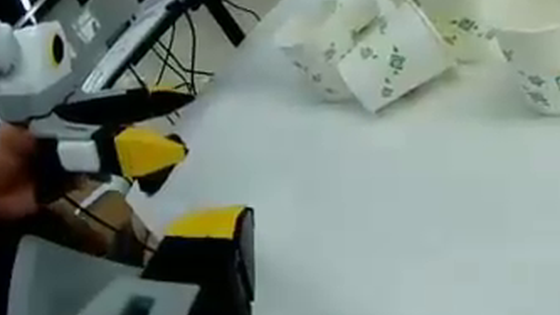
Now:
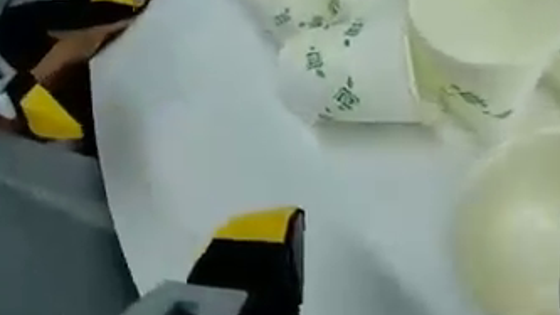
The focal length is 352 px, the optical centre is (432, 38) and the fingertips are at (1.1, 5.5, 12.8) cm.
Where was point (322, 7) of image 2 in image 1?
[350, 42]
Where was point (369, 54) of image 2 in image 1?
[400, 29]
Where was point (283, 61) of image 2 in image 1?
[344, 70]
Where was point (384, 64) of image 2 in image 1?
[414, 32]
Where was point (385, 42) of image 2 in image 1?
[410, 21]
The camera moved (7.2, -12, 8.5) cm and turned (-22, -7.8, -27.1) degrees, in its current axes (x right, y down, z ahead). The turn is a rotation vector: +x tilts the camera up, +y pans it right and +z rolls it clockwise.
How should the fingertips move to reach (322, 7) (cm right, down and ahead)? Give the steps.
In image 1: (350, 42)
Lens distortion: small
Corrected for the turn = (350, 42) rotated by (22, 7.8, 27.1) degrees = (434, -123)
Parallax in y = -123 − 7 = -130 px
Pixels from centre = -123 − 38 = -161 px
Depth = (focal length × move down − pixels from centre × move ahead) ÷ parallax = (352 × (-12) − (-161) × 8.5) ÷ (-130) = (-4224 − (-1368.5)) ÷ (-130) = -2855.5 ÷ (-130) = 22.0 cm
Right of the camera ≈ -7.2 cm
Down from the camera ≈ -2.0 cm
Offset = (right, down, depth) − fingertips = (-7.2, -2.0, 22.0) − (1.1, 5.5, 12.8) = (-8.3, -7.5, 9.2) cm
Would the fingertips close on that exact spot? no
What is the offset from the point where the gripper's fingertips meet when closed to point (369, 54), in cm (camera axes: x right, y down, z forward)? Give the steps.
In image 1: (400, 29)
Lens distortion: small
Corrected for the turn = (400, 29) rotated by (22, 7.8, 27.1) degrees = (488, -113)
Parallax in y = -113 − 54 = -167 px
Pixels from centre = -113 − 38 = -151 px
Depth = (focal length × move down − pixels from centre × move ahead) ÷ parallax = (352 × (-12) − (-151) × 8.5) ÷ (-167) = (-4224 − (-1283.5)) ÷ (-167) = -2940.5 ÷ (-167) = 17.6 cm
Right of the camera = (x − centre x) × depth ÷ focal length = (369 − 432) × 17.6 ÷ 352 = -3.2 cm
Down from the camera = (y − centre y) × depth ÷ focal length = (54 − 38) × 17.6 ÷ 352 = 0.8 cm
Offset = (right, down, depth) − fingertips = (-3.2, 0.8, 17.6) − (1.1, 5.5, 12.8) = (-4.3, -4.7, 4.8) cm
Would the fingertips close on that exact spot? no
